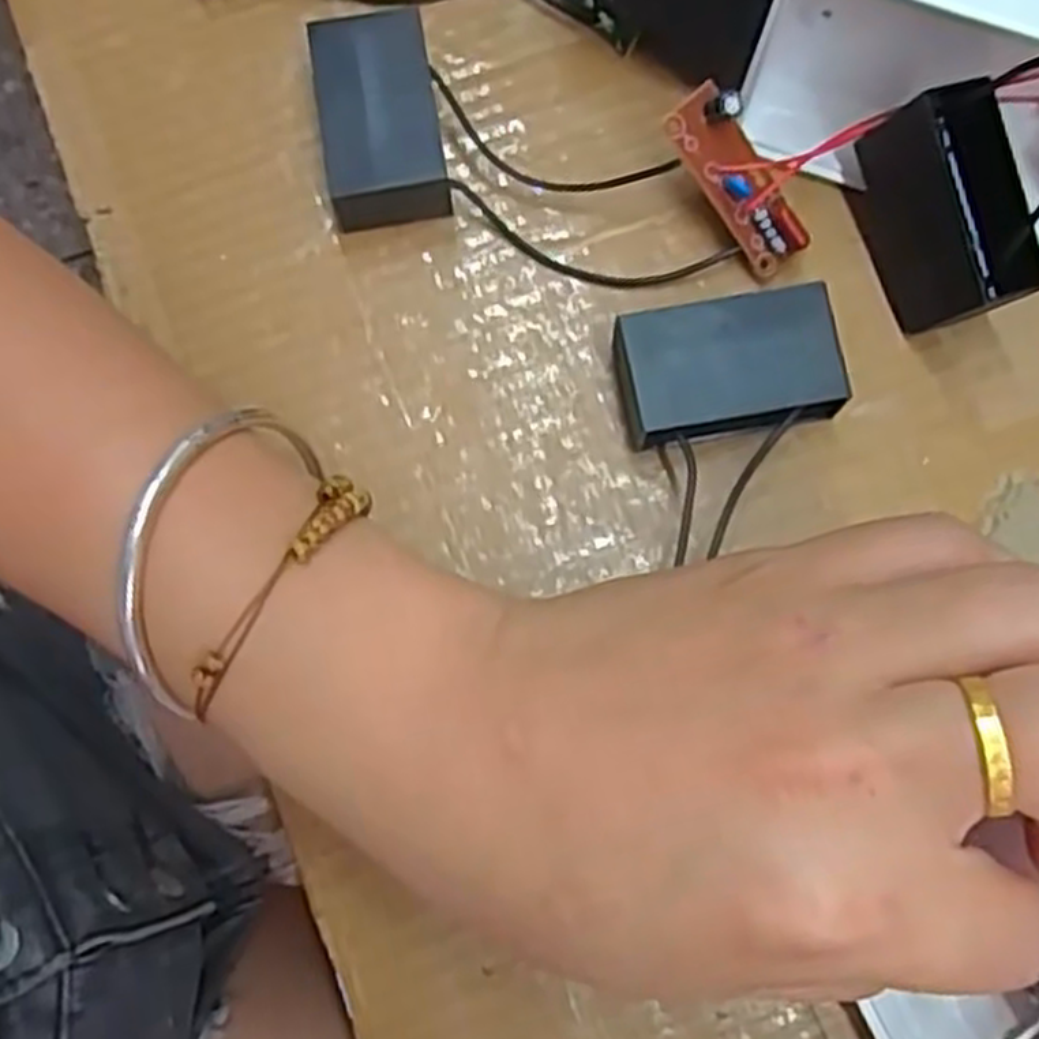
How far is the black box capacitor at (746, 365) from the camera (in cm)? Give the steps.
Opposite edges: (617, 385), (840, 346)
True size ≈ 5.2 cm
Size in the image = √((840 − 617)² + (385 − 346)²) = 226 px
Focal length ≈ 1040 px
Distance from the camera = focal length × true size ÷ size in the image = 1040 × 5.2 ÷ 226 = 23.9 cm
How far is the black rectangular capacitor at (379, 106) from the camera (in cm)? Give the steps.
Opposite edges: (360, 14), (393, 224)
True size ≈ 5.1 cm
Size in the image = √((393 − 360)² + (224 − 14)²) = 213 px
Distance from the camera = focal length × true size ÷ size in the image = 1040 × 5.1 ÷ 213 = 24.9 cm
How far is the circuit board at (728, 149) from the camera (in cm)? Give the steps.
Opposite edges: (687, 97), (788, 258)
True size ≈ 4.4 cm
Size in the image = √((788 − 687)² + (258 − 97)²) = 190 px
Distance from the camera = focal length × true size ÷ size in the image = 1040 × 4.4 ÷ 190 = 24.1 cm
